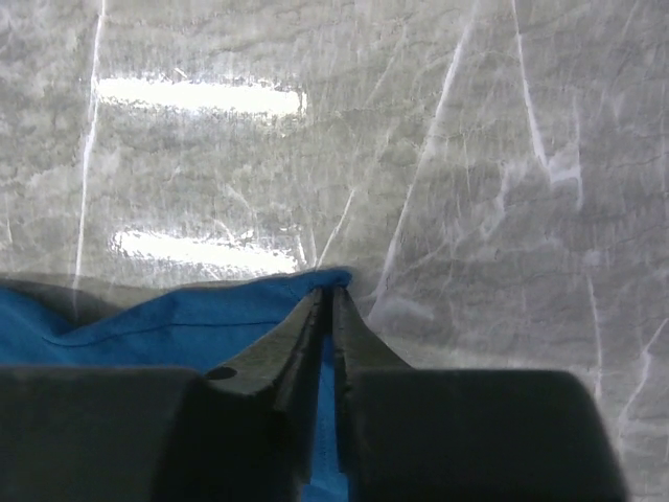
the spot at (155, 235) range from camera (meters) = 0.156
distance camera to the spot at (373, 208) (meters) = 0.138
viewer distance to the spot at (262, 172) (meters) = 0.140
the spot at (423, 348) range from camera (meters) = 0.154
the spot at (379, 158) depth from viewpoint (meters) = 0.132
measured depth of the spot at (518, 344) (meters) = 0.147
